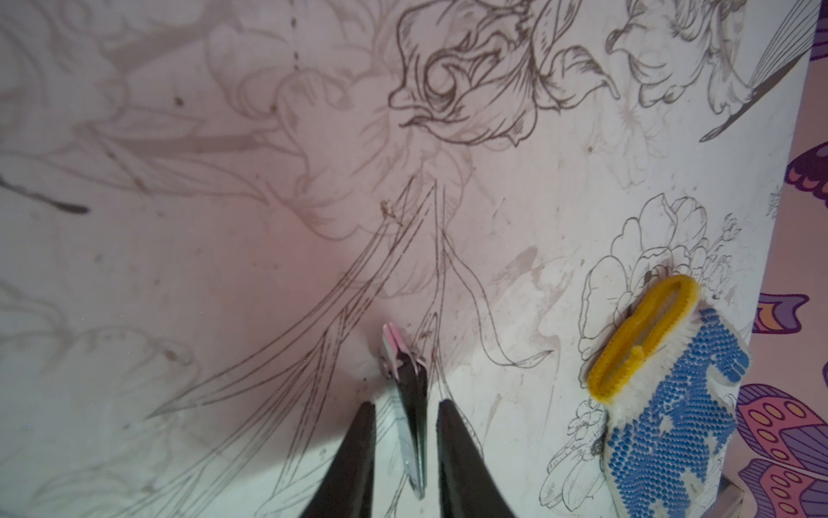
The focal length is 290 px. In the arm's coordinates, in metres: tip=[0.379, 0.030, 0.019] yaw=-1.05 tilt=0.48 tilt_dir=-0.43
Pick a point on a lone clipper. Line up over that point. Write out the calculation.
Lone clipper: at (406, 430)
Spot straight below the gripper: (409, 418)
Error right in the image ≈ -0.001 m
Error up in the image ≈ -0.004 m
Image right, in the arm's axes = (cos(yaw), sin(yaw)) = (cos(-1.05), sin(-1.05)) = (0.498, -0.867)
Image up, in the arm's axes = (-sin(yaw), cos(yaw)) = (0.867, 0.498)
Move = error right × image right + error up × image up = -0.001 × (0.498, -0.867) + (-0.004) × (0.867, 0.498) = (-0.004, -0.001) m
Target = tip + move = (0.379, 0.030) + (-0.004, -0.001) = (0.375, 0.029) m
Distance to move = √((-0.004)² + (-0.001)²) = 0.004 m
Already lined up (within 0.02 m)? 0.004 < 0.02, so yes
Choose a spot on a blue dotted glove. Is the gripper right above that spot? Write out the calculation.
Blue dotted glove: at (672, 403)
Spot straight below the gripper: (409, 418)
Error right in the image ≈ 0.173 m
Error up in the image ≈ -0.046 m, ignoring height (the point only appears above the landing spot because of the viewpoint)
Image right, in the arm's axes = (cos(yaw), sin(yaw)) = (cos(-1.05), sin(-1.05)) = (0.498, -0.867)
Image up, in the arm's axes = (-sin(yaw), cos(yaw)) = (0.867, 0.498)
Move = error right × image right + error up × image up = 0.173 × (0.498, -0.867) + (-0.046) × (0.867, 0.498) = (0.046, -0.173) m
Target = tip + move = (0.379, 0.030) + (0.046, -0.173) = (0.425, -0.143) m
Distance to move = √(0.046² + (-0.173)²) = 0.179 m
Lined up (within 0.02 m)? 0.179 ≥ 0.02, so no
